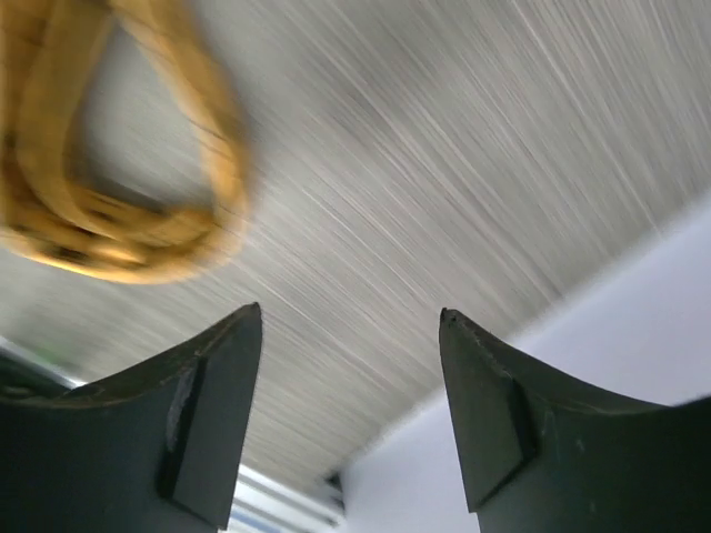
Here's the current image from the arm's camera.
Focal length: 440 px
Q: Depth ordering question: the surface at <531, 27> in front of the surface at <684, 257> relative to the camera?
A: yes
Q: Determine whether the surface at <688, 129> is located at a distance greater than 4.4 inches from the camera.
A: yes
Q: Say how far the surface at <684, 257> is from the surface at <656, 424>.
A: roughly 13.7 inches
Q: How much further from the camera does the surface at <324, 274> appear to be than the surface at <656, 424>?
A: roughly 10.1 inches
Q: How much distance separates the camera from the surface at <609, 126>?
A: roughly 10.8 inches
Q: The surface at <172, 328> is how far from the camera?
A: roughly 12.1 inches
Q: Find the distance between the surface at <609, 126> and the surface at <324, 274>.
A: roughly 8.2 inches
